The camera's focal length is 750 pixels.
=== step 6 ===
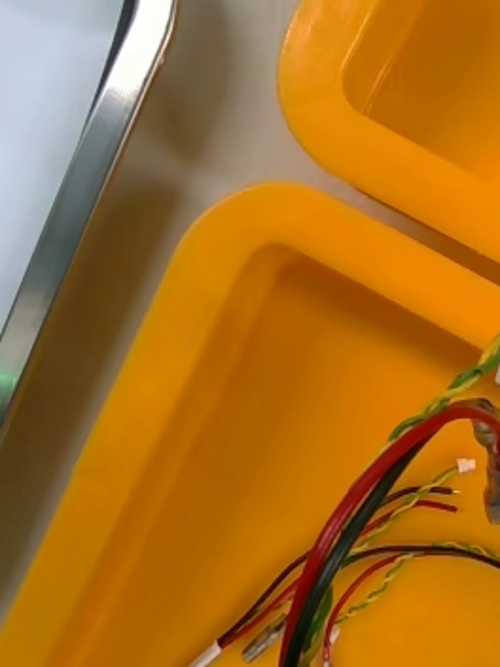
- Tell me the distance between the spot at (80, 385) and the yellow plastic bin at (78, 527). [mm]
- Around 77 mm.
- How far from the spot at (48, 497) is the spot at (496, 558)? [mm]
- Around 159 mm.
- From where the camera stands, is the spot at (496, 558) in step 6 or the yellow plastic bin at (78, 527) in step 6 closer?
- The yellow plastic bin at (78, 527) in step 6.
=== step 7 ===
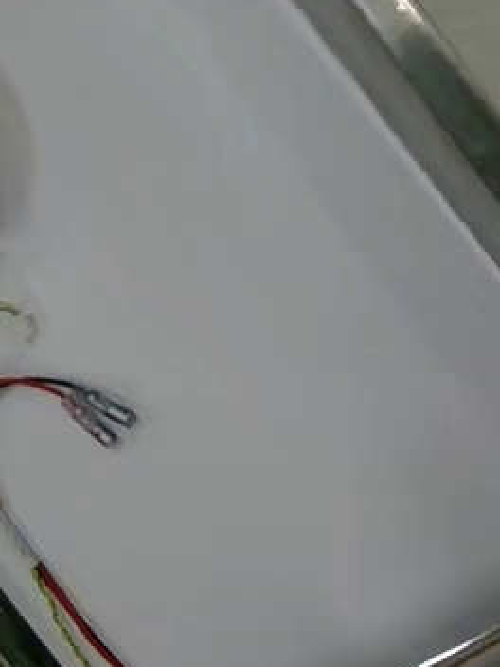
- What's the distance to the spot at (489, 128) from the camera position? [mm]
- Around 178 mm.
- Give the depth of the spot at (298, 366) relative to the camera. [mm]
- Around 229 mm.
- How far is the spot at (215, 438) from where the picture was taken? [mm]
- Around 240 mm.
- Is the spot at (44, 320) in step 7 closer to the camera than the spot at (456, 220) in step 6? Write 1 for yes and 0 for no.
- 0
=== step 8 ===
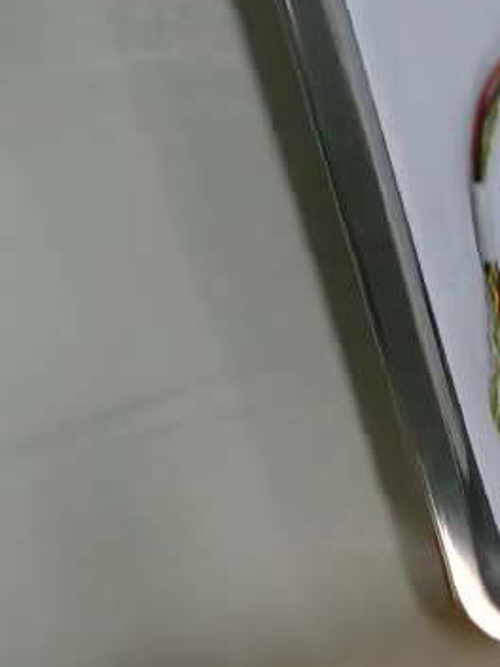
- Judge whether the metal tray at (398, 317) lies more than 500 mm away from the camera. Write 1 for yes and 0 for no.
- 0
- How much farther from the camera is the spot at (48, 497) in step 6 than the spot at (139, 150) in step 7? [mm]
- 39 mm.
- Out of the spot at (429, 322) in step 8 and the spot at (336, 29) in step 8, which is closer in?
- The spot at (336, 29) in step 8.
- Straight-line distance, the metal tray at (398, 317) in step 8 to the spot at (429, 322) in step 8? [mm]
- Around 26 mm.
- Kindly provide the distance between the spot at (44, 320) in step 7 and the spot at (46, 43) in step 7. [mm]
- Around 86 mm.
